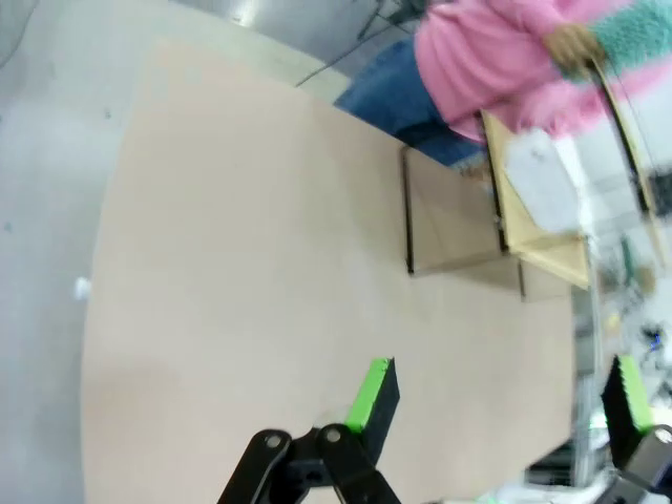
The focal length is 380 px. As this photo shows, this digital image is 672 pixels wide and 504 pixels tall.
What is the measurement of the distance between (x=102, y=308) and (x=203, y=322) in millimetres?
102

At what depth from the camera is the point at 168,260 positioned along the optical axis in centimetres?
33.9

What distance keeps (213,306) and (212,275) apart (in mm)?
32

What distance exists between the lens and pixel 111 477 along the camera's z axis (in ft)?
0.80

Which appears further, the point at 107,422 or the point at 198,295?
the point at 198,295

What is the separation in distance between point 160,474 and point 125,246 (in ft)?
0.69

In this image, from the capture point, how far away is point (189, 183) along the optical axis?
0.37 m

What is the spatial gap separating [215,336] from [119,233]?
0.14 metres

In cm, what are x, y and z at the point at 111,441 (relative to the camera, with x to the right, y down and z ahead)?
(-19.6, 14.4, 25.7)

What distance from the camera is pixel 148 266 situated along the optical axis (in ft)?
1.06

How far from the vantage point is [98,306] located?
0.28 metres

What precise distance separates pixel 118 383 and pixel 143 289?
89mm

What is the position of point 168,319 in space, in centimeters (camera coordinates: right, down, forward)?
(-16.4, 4.5, 32.7)

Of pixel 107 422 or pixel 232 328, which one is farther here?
pixel 232 328

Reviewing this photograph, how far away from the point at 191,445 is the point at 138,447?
0.174 ft

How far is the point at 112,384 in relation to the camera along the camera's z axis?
0.893 feet

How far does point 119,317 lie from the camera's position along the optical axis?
292 millimetres

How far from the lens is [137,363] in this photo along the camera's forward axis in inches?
11.57

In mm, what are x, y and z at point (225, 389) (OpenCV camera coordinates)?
(-117, 116, 350)

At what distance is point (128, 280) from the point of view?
0.30 meters
